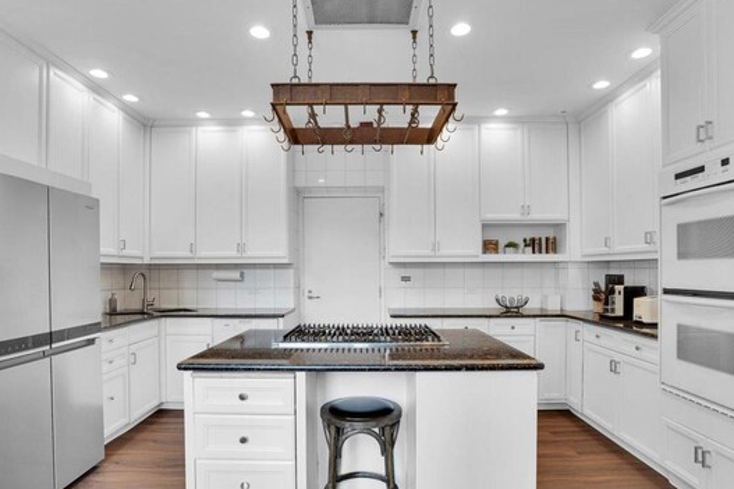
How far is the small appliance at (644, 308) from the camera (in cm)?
316.6
